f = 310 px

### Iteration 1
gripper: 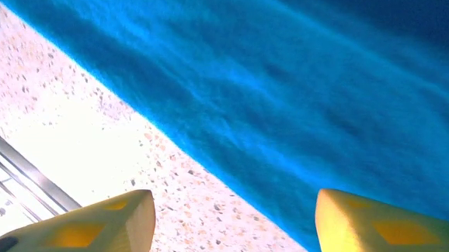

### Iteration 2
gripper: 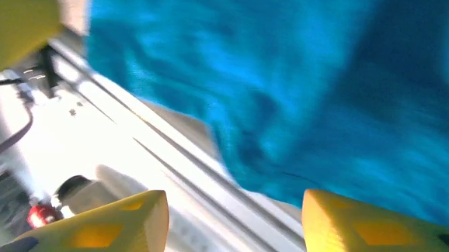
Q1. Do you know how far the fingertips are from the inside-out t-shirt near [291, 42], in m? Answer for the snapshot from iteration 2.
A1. The inside-out t-shirt near [291, 42] is located 0.059 meters from the end effector's fingertips.

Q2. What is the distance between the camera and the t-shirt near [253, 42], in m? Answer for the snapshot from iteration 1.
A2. The t-shirt near [253, 42] appears at a camera distance of 0.114 meters.

